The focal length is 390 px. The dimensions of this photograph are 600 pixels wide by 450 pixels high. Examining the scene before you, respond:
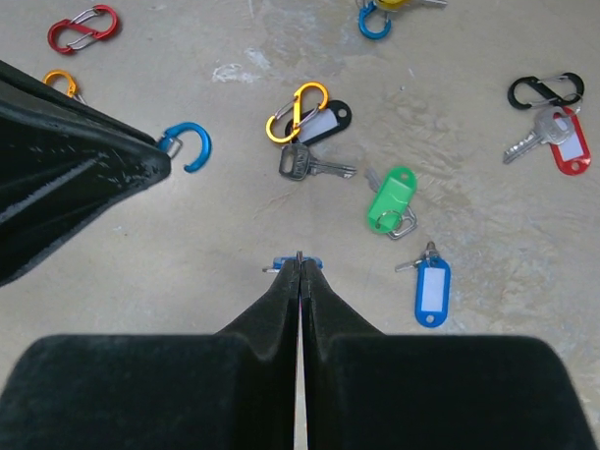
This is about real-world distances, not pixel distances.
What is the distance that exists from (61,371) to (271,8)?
290mm

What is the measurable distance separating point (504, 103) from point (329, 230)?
5.98 inches

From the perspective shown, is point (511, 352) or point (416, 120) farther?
point (416, 120)

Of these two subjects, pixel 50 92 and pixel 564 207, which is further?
pixel 564 207

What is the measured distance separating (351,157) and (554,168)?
0.470ft

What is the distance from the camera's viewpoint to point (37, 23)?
0.898 feet

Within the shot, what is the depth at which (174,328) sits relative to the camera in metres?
0.27

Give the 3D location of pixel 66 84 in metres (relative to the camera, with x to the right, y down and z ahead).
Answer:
(-0.166, -0.099, 0.272)

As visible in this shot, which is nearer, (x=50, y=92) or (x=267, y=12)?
(x=50, y=92)

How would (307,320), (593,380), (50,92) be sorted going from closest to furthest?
(307,320) → (50,92) → (593,380)

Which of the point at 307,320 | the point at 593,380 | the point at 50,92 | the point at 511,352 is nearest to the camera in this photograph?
the point at 511,352

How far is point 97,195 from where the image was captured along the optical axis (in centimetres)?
14.3

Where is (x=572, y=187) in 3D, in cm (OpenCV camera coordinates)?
(19.2, -2.7, 26.6)

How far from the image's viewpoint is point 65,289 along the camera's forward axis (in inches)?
10.71

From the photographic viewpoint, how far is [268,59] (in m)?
0.27

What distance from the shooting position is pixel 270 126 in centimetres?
26.5

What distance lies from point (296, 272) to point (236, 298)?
0.15 meters

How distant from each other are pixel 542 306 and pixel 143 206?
288 mm

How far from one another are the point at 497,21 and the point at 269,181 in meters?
0.20

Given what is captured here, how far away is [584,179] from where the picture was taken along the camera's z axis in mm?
266

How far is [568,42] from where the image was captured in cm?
26.7

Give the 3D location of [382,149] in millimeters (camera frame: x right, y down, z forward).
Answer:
(58, -52, 269)

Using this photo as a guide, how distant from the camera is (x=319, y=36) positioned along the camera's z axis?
27.0 cm
